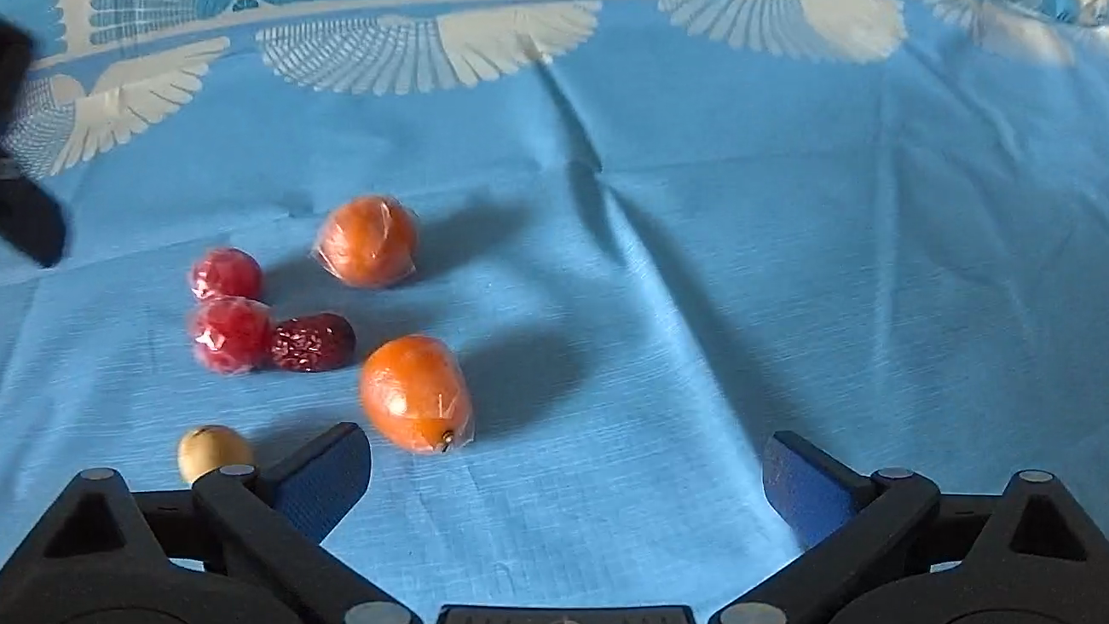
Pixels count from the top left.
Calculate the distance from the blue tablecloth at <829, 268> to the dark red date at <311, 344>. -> approximately 22.0 cm
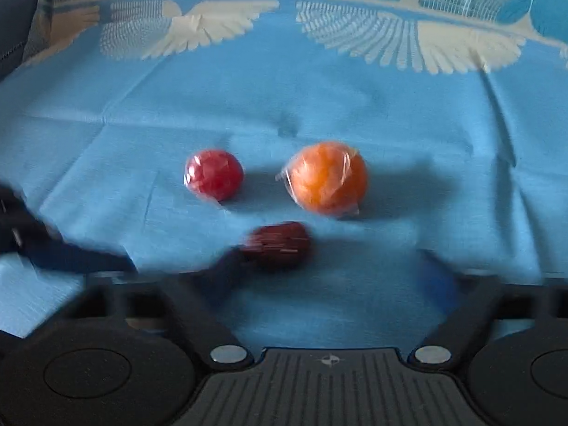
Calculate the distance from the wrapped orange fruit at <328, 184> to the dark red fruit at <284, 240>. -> approximately 3.3 cm
